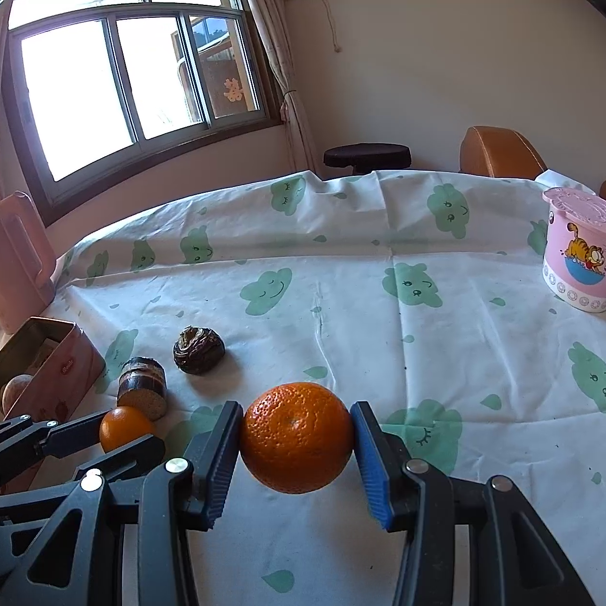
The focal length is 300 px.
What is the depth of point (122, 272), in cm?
35.8
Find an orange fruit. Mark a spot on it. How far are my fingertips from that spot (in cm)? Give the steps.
Where the fingertips would meet: pixel (296, 413), depth ≈ 12.9 cm
Orange fruit: pixel (297, 436), depth ≈ 9.8 cm
Ahead = object depth - fingertip depth = 9.8 - 12.9 = -3.1 cm
Right of the fingertips ≈ 0.0 cm
Down from the fingertips ≈ 0.0 cm
Distance = sqrt(ahead^2 + right^2 + down^2) = sqrt((-3.1)^2 + 0.0^2 + 0.0^2) = 3.1 cm
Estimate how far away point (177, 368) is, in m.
0.21
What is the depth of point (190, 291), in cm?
28.7
